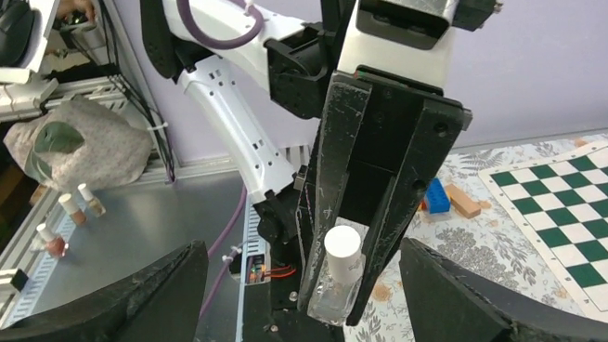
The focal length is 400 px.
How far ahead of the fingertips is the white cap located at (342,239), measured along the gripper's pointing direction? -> 1.5 cm.
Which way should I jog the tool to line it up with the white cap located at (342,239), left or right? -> Right.
